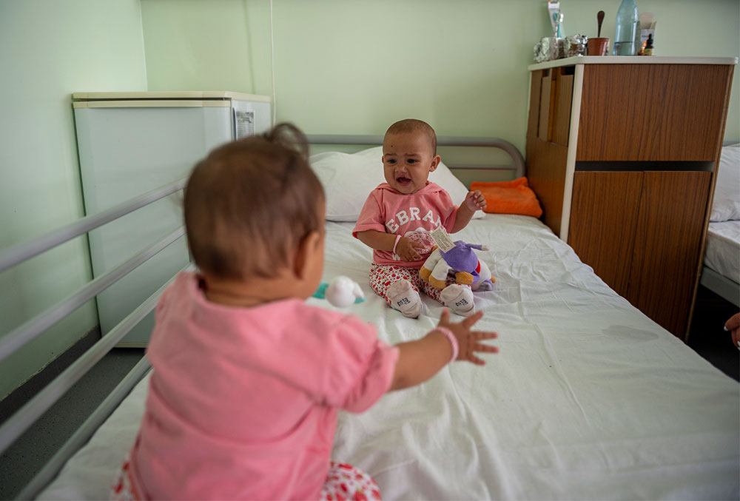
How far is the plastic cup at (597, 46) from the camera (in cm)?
226.6
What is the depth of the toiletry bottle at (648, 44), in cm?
233.4
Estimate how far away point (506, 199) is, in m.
2.543
